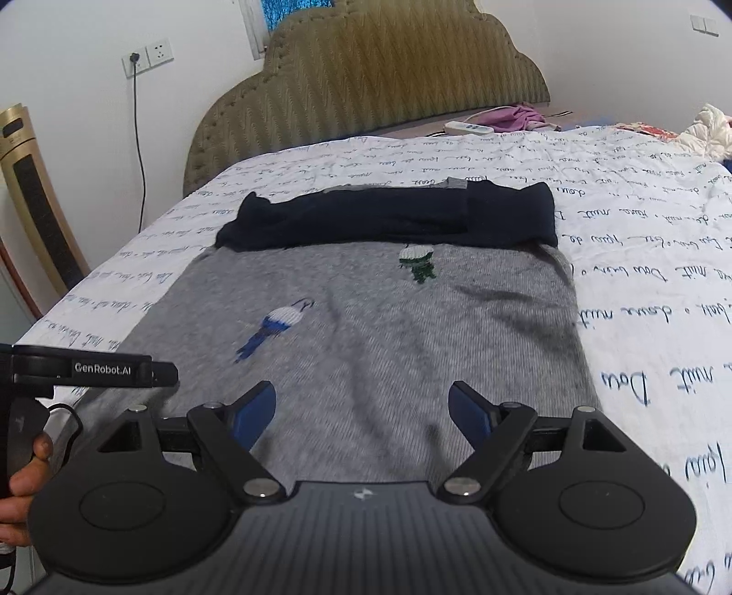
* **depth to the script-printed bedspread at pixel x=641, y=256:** 264 millimetres
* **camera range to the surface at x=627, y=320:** 206 millimetres
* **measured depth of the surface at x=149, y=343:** 285 millimetres
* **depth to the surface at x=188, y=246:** 473 millimetres
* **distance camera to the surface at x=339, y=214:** 398 millimetres
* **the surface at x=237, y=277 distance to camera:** 358 millimetres
